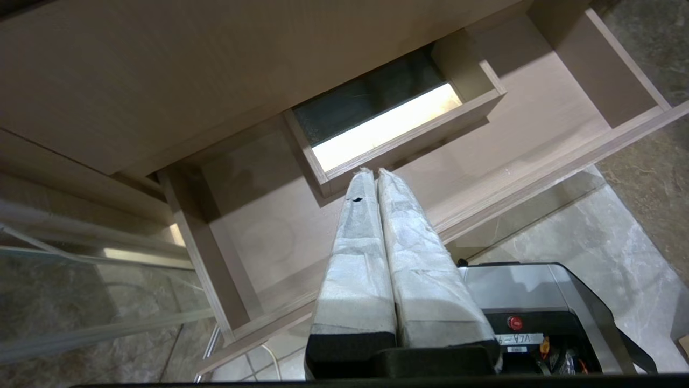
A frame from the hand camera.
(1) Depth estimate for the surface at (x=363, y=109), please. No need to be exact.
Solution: 78cm
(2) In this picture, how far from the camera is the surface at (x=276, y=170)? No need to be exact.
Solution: 73cm
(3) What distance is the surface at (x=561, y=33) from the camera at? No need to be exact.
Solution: 75cm
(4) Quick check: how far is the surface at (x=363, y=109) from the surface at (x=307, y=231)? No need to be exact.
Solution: 30cm
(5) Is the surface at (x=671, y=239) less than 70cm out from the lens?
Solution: No
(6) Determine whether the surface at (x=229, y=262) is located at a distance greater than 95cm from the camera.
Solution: No
